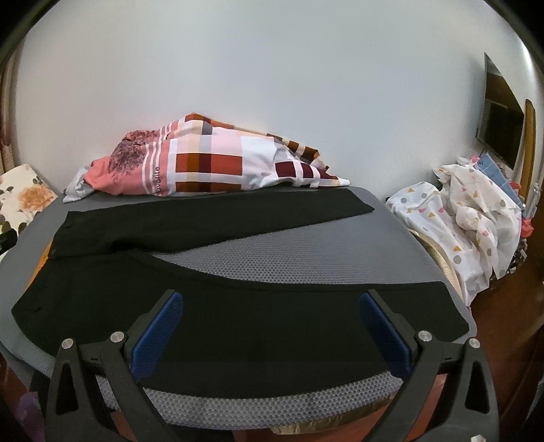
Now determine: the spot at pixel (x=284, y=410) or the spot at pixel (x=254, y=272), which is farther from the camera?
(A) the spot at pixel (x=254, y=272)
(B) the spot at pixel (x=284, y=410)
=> (A)
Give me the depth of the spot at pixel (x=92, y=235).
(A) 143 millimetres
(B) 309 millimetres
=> (B)
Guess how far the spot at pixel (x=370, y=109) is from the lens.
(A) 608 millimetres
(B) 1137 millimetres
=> (A)
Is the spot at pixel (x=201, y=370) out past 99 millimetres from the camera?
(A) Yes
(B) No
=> (A)
